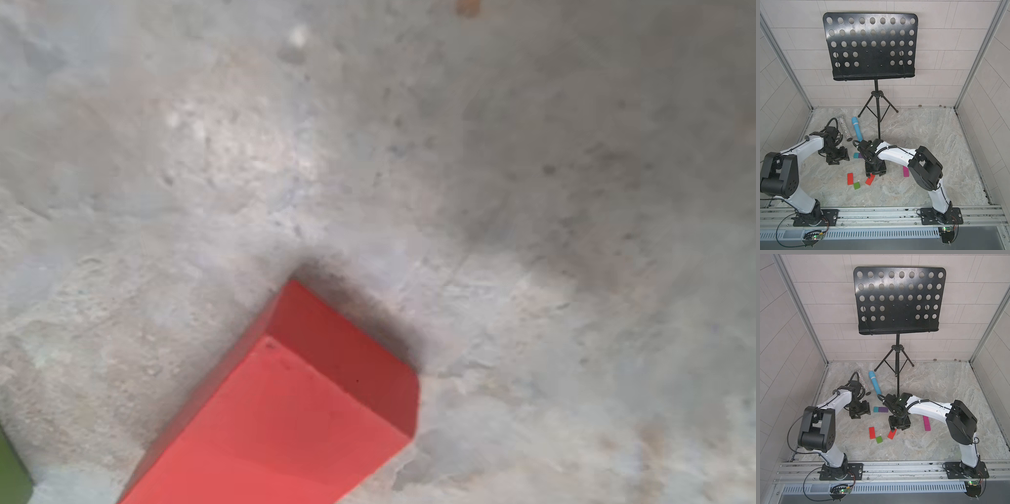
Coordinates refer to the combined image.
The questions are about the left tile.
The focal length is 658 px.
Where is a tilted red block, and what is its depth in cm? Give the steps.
Location: (267, 444)
Edge pixels: (199, 386), (337, 502)
Span in the image = sqrt((337 - 199)^2 + (502 - 386)^2) = 180 px
True span: about 3.2 cm
Distance from the camera = focal length * true span / span in the image = 658 * 3.2 / 180 = 11.7 cm
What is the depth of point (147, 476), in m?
0.128
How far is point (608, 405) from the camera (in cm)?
11.9
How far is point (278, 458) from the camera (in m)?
0.118
